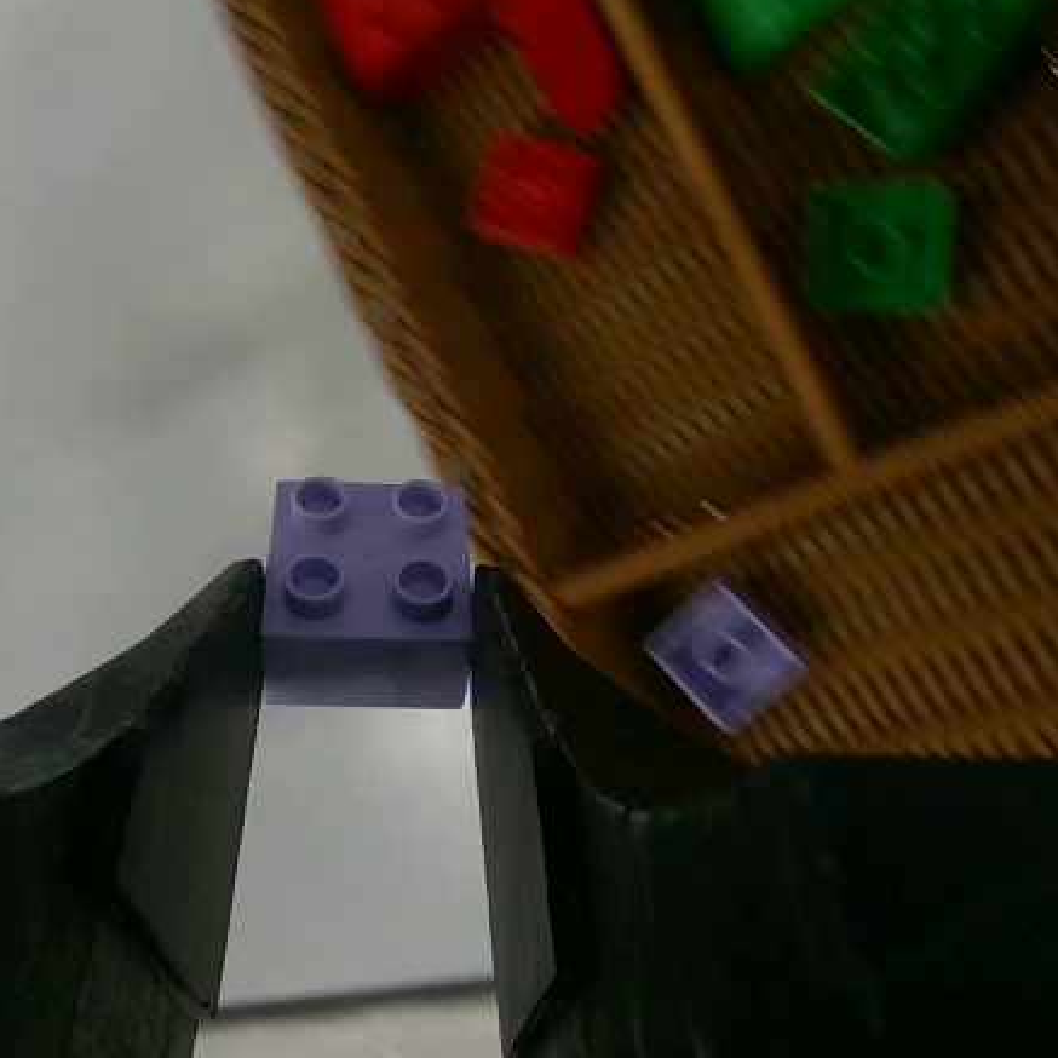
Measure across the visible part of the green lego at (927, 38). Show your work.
True size ~ 3.6 cm
Opposite edges: (877, 2), (993, 86)
Size in the image = sqrt((993 - 877)**2 + (86 - 2)**2) = 143 px
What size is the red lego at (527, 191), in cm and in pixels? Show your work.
True size ~ 3.6 cm
Opposite edges: (478, 180), (589, 207)
Size in the image = sqrt((589 - 478)**2 + (207 - 180)**2) = 114 px
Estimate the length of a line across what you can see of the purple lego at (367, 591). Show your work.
True size ~ 3.4 cm
Opposite edges: (365, 706), (369, 486)
Size in the image = sqrt((369 - 365)**2 + (706 - 486)**2) = 220 px
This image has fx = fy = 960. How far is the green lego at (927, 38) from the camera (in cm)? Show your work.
Distance from the camera = focal length * true size / size in the image = 960 * 3.6 / 143 = 24.2 cm
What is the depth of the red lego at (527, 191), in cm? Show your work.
Distance from the camera = focal length * true size / size in the image = 960 * 3.6 / 114 = 30.3 cm
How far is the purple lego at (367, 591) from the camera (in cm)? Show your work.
Distance from the camera = focal length * true size / size in the image = 960 * 3.4 / 220 = 14.8 cm
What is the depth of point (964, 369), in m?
0.265
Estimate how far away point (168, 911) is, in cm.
8.8
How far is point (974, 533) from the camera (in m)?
0.267
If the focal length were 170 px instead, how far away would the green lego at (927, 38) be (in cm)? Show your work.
Distance from the camera = focal length * true size / size in the image = 170 * 3.6 / 143 = 4.3 cm
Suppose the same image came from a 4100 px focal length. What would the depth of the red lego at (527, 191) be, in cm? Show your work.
Distance from the camera = focal length * true size / size in the image = 4100 * 3.6 / 114 = 129.5 cm
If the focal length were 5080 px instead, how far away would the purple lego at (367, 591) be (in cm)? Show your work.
Distance from the camera = focal length * true size / size in the image = 5080 * 3.4 / 220 = 78.5 cm
